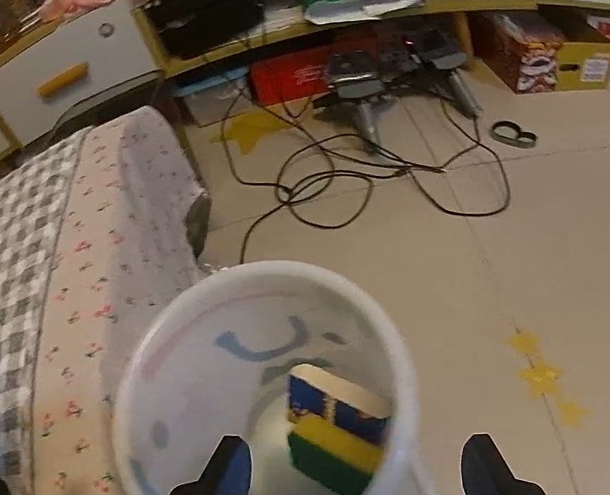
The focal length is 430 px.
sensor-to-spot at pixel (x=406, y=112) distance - 33.6 inches
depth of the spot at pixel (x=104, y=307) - 11.5 inches
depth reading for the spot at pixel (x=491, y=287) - 22.4 inches
